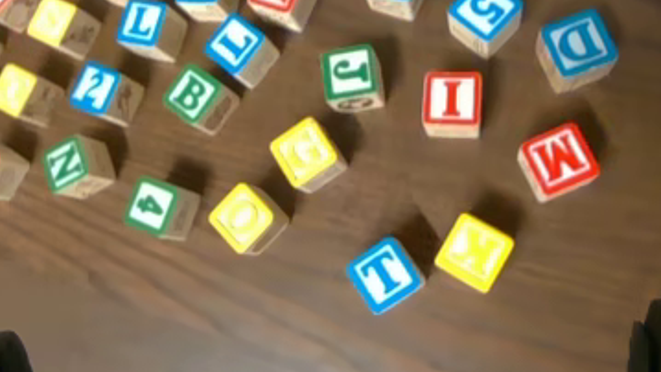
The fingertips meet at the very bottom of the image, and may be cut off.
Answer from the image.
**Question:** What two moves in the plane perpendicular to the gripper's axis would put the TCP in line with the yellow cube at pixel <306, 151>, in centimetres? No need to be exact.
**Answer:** left by 1 / down by 7

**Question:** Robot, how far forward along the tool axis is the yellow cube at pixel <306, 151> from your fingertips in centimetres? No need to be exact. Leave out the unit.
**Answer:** 23

